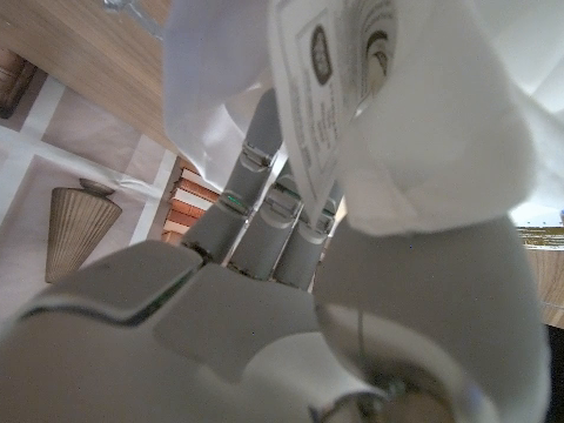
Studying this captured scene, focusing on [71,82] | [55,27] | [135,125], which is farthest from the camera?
[135,125]

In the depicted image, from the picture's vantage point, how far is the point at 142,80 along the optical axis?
0.903 ft

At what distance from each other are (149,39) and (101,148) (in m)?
0.25

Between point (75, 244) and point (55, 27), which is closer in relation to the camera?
point (55, 27)

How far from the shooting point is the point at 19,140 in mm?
359

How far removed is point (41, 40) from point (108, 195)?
0.18m

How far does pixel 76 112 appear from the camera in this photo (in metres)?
0.39

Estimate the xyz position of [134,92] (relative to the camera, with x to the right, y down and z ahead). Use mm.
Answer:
(-155, -118, 309)

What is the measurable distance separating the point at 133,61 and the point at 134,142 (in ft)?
0.66

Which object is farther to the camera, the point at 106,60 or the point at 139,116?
the point at 139,116

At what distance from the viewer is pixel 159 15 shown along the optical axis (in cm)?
18.2

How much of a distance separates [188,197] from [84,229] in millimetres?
145

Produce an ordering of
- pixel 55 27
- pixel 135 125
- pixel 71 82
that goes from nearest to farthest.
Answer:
pixel 55 27
pixel 71 82
pixel 135 125

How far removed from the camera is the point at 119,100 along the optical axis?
35.0 cm

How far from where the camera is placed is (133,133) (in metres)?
0.43

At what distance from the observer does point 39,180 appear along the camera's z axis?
14.74 inches

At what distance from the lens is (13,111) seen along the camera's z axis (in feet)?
1.16

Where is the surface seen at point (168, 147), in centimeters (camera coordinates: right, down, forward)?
(-17.5, -9.3, 44.4)

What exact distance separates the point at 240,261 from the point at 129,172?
1.314 ft

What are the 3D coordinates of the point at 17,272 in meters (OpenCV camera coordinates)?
(-0.323, 0.070, 0.368)

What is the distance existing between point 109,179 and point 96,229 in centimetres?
6.9

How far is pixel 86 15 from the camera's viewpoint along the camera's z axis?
22.1 centimetres
